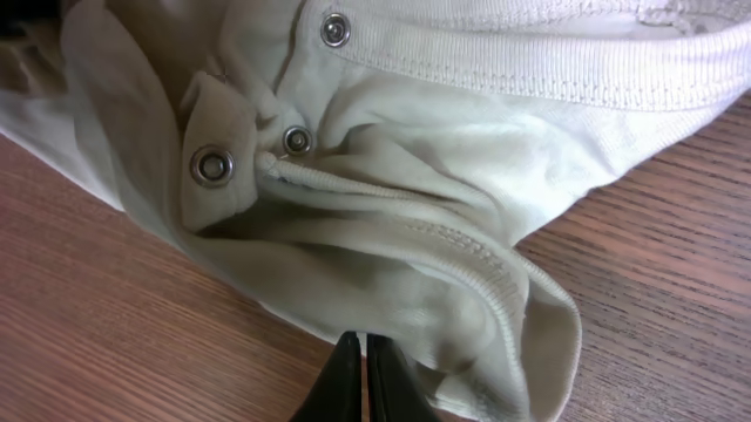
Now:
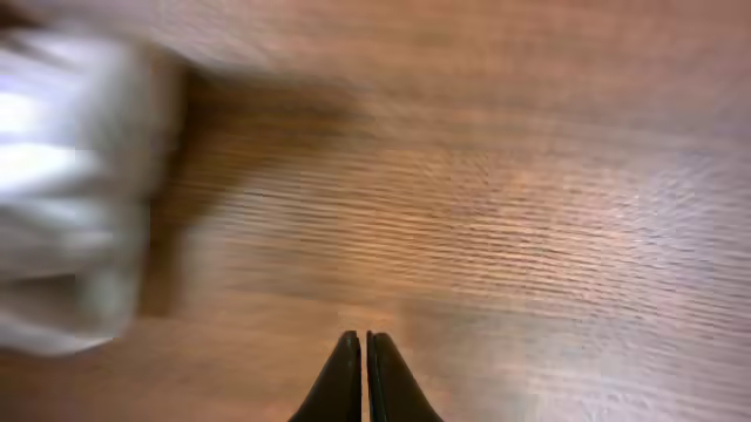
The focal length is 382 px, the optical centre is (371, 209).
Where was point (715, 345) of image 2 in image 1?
out of view
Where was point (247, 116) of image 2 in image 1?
out of view
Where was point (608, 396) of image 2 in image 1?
out of view
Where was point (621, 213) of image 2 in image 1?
out of view
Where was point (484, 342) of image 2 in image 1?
out of view
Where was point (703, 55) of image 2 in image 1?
out of view
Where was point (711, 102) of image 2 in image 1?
out of view
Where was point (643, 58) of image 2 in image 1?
out of view
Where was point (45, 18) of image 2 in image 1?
out of view
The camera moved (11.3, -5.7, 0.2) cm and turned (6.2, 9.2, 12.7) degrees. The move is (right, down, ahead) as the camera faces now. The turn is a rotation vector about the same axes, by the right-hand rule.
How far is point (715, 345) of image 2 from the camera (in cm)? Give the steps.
Same point in image 1: out of view, so can't triangulate
Depth ≈ 10.7 cm
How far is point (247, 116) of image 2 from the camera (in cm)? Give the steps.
Same point in image 1: out of view, so can't triangulate
Depth ≈ 10.4 cm
